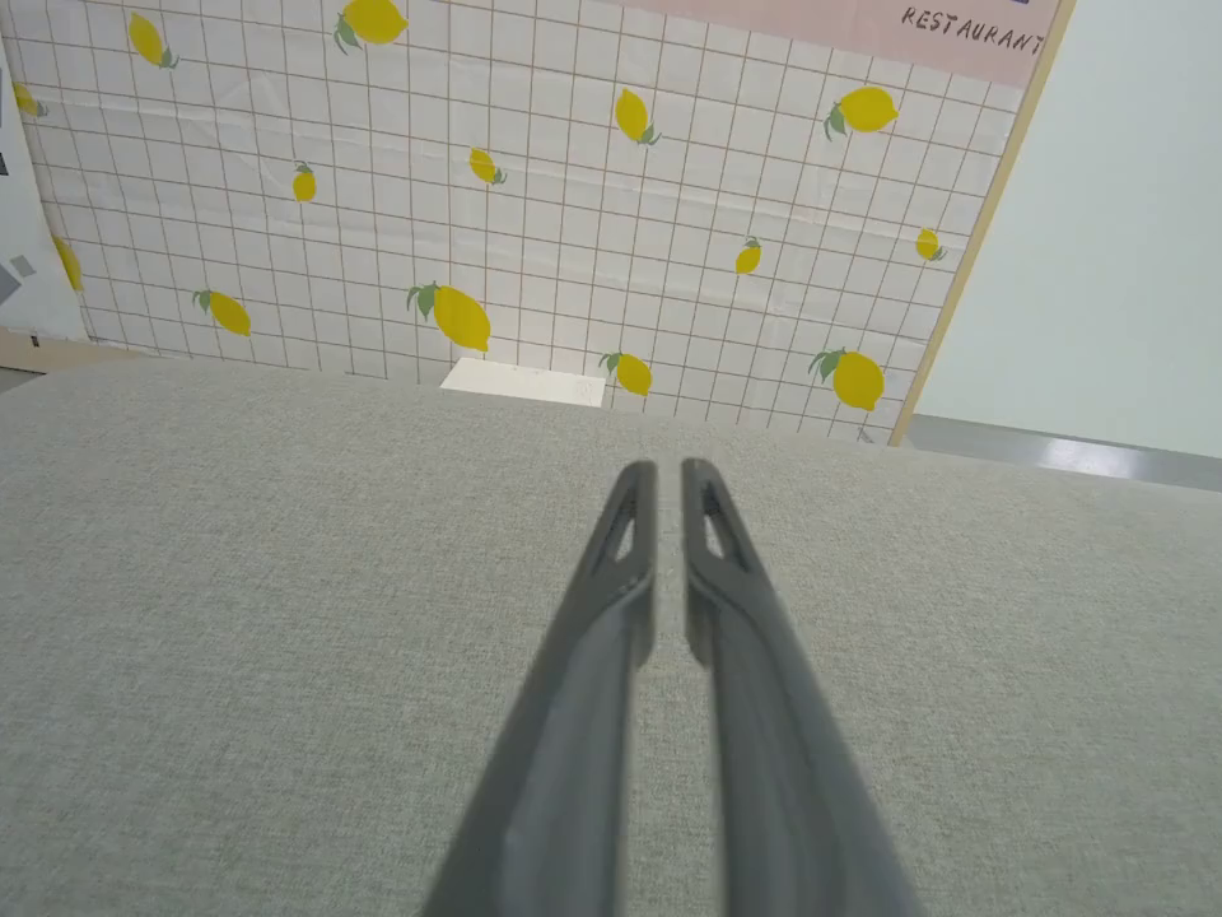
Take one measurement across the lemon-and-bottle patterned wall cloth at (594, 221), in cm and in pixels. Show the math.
Physical size ≈ 128.6 cm
Endpoints: (51, 221), (975, 221)
Size in the image = 975 - 51 = 924 px
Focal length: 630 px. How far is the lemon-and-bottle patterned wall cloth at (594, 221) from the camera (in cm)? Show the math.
Distance = focal length * physical size / size in the image = 630 * 128.6 / 924 = 87.7 cm
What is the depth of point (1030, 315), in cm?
107.8
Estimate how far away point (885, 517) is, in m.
0.357
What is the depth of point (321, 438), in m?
0.352
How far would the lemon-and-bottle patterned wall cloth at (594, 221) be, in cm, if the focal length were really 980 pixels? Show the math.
Distance = focal length * physical size / size in the image = 980 * 128.6 / 924 = 136.4 cm
